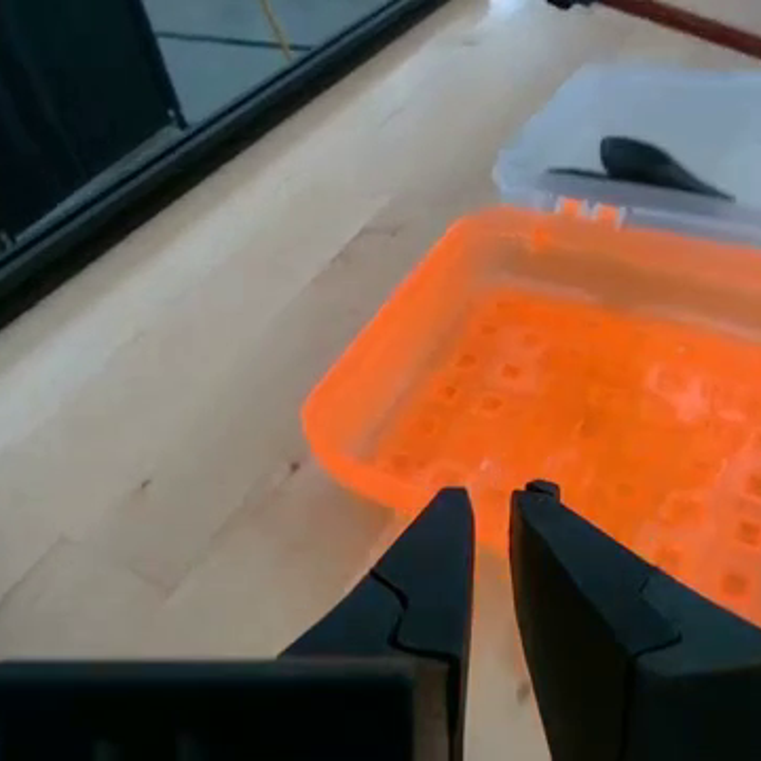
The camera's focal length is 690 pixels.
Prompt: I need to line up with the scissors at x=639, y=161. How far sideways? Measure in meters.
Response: 0.089 m right

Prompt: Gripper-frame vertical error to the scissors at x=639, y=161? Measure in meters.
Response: 0.046 m up

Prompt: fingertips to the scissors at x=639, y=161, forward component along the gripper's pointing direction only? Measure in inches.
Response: 9.0 in

